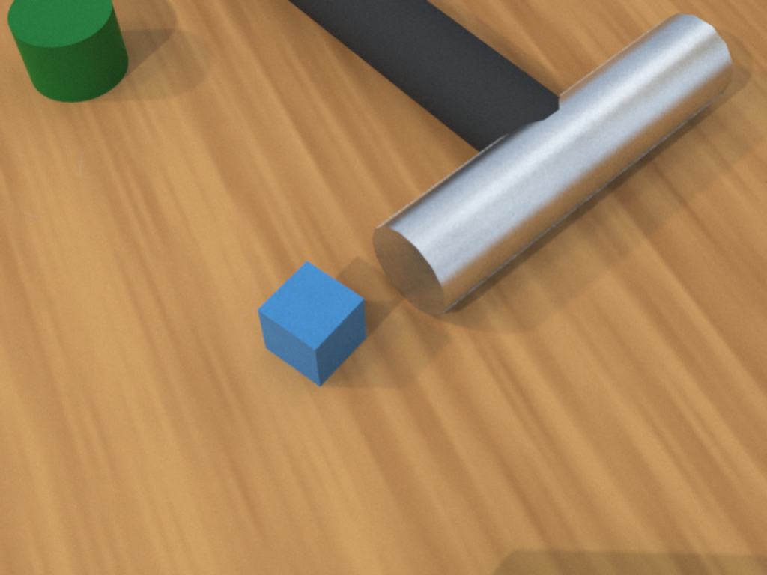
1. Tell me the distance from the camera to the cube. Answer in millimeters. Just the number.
245
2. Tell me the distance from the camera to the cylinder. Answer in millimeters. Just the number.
292
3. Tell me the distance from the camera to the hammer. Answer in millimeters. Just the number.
268
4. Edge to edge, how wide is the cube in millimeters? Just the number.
25
